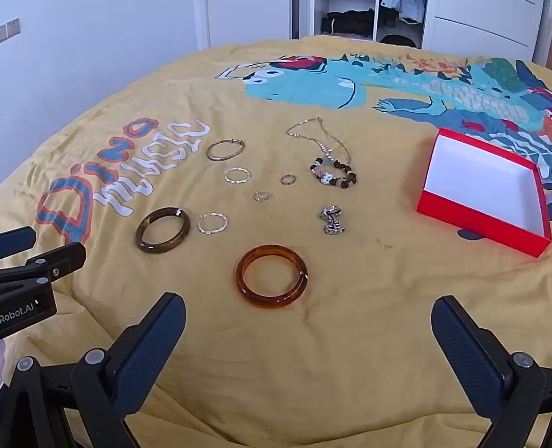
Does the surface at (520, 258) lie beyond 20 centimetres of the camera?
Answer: Yep
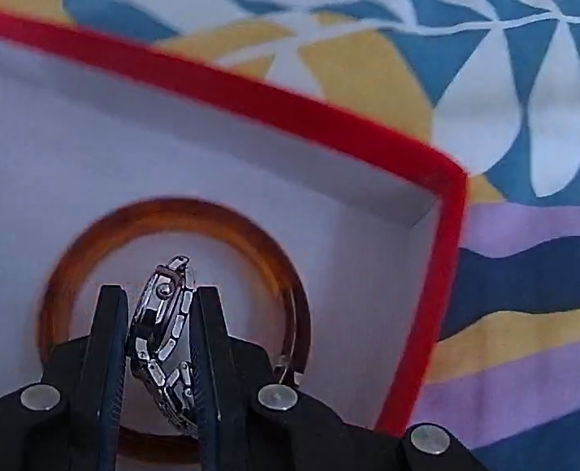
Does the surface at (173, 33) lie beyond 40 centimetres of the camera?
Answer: Nope
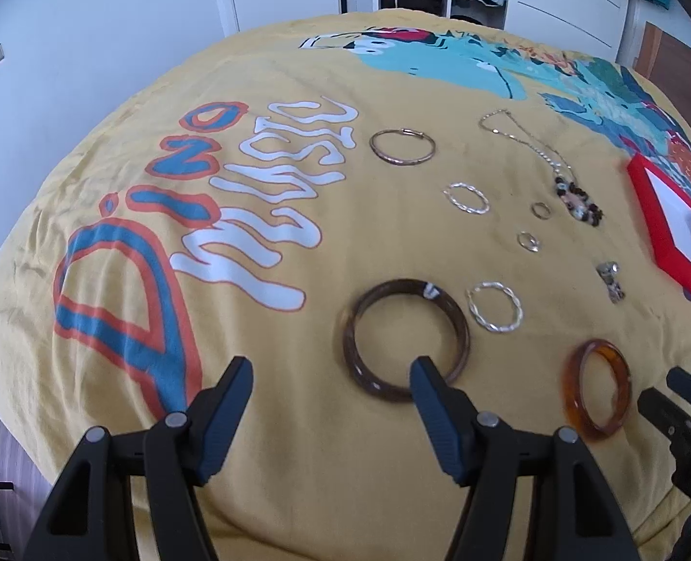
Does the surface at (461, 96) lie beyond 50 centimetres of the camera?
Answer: Nope
